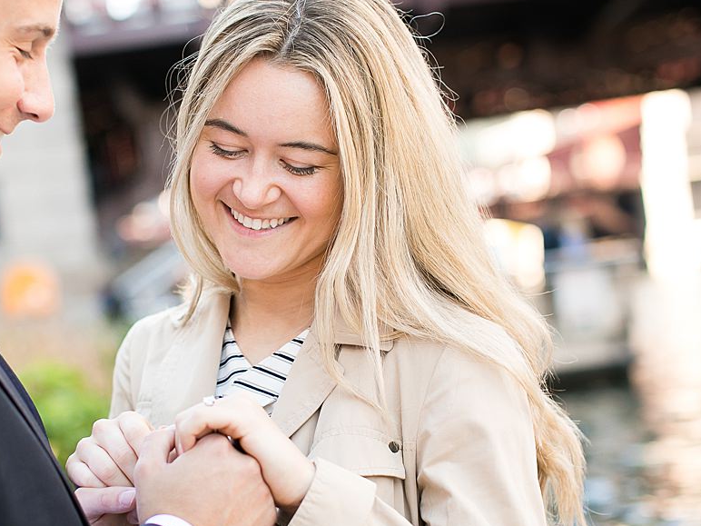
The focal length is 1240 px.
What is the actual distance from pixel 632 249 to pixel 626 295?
2378mm

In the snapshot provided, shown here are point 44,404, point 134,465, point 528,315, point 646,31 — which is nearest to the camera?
point 134,465

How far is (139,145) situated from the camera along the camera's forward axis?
27.0 meters

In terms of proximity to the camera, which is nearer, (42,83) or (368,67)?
(42,83)

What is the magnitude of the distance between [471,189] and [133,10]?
72.5ft

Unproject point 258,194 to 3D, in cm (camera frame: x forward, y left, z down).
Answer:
(214, 16, -12)

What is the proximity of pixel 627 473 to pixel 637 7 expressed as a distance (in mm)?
20964

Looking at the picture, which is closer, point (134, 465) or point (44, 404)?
point (134, 465)

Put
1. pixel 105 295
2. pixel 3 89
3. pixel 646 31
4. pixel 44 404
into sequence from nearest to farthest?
1. pixel 3 89
2. pixel 44 404
3. pixel 105 295
4. pixel 646 31

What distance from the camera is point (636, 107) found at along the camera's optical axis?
80052mm

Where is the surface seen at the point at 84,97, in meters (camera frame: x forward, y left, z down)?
(26.11, 5.68, -3.54)

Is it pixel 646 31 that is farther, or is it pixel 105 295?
pixel 646 31

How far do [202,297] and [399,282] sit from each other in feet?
1.85

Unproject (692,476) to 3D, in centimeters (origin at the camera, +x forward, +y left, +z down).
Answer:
(901, -241, 151)

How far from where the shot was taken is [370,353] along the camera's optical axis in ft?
6.85

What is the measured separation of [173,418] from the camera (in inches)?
91.1

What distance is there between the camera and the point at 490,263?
7.49 ft

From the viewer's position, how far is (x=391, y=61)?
217cm

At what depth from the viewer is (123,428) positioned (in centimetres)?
199

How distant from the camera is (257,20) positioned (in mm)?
2176

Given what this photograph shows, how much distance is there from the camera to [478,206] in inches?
95.0

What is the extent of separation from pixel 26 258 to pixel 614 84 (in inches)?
893

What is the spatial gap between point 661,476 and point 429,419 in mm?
7501
